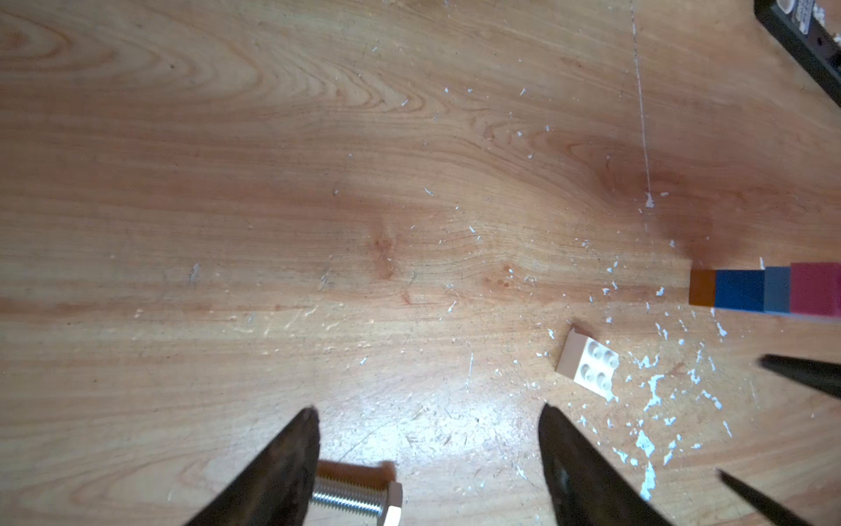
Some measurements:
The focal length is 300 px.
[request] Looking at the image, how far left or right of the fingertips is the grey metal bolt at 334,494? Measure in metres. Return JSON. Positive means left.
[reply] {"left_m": 0.052}
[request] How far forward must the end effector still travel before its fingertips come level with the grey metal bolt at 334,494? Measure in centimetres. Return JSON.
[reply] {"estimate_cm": 3.0}
